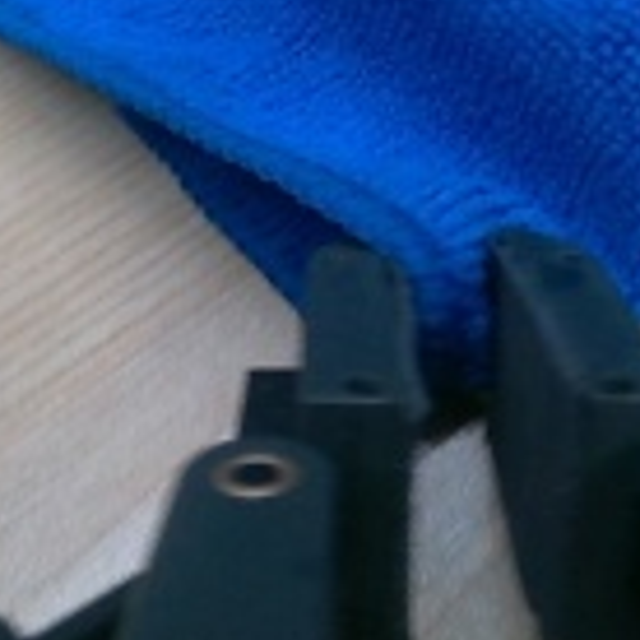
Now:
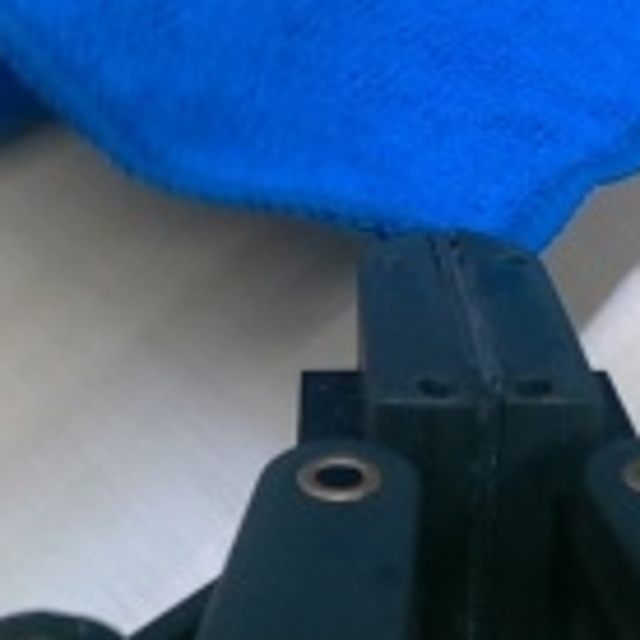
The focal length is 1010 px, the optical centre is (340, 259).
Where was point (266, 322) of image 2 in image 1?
hidden
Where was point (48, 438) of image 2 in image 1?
out of view
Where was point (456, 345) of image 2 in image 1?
on the gripper
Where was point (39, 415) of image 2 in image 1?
hidden
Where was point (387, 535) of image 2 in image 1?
on the gripper
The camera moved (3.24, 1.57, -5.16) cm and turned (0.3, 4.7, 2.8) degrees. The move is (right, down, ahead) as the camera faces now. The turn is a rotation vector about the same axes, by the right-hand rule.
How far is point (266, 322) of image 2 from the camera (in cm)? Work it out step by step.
Same point in image 1: hidden, so can't triangulate
Estimated depth ≈ 16.2 cm
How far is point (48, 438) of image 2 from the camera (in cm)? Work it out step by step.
Same point in image 1: out of view, so can't triangulate
Estimated depth ≈ 15.3 cm
